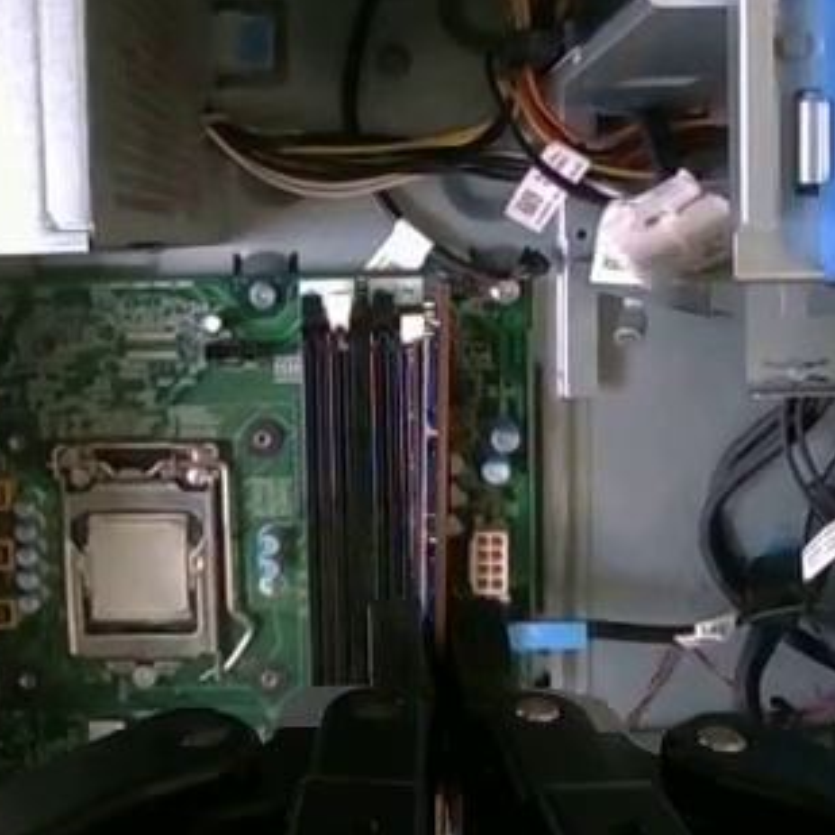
What's the z-distance of the processor socket seen at column 141, row 501 from the camera? Tell me briefly.
Looks like 32.2cm.
Figure out the length of the processor socket seen at column 141, row 501. Tell me briefly.
Somewhere around 6.7cm.
Quick one: is the processor socket seen at column 141, row 501 under 10cm wide? True or false?
true
